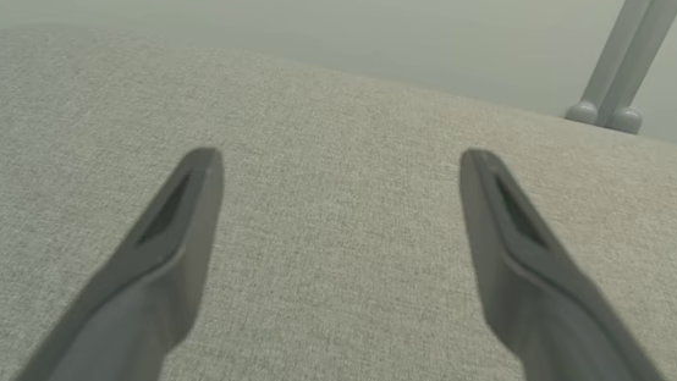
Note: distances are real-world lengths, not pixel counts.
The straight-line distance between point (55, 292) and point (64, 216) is 4.5 cm.
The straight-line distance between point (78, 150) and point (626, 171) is 33.3 cm.
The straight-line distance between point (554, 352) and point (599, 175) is 32.8 cm.
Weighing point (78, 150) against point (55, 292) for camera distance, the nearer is point (55, 292).
